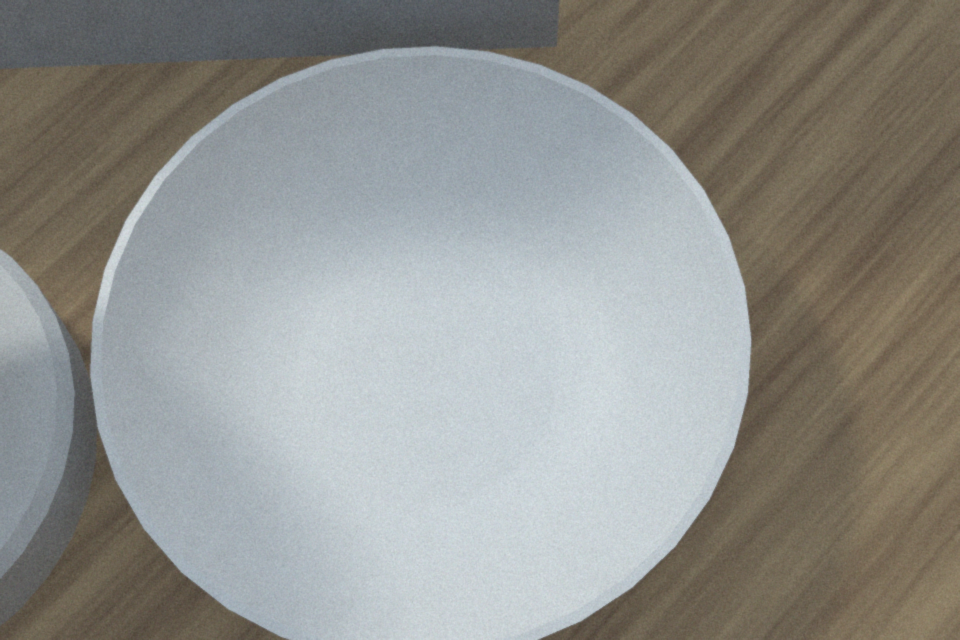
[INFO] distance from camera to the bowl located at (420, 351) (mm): 480
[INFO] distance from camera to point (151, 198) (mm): 460
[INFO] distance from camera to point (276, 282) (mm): 486
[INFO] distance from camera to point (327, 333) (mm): 482
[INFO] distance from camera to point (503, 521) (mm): 458
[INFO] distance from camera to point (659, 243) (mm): 470
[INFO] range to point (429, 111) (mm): 487
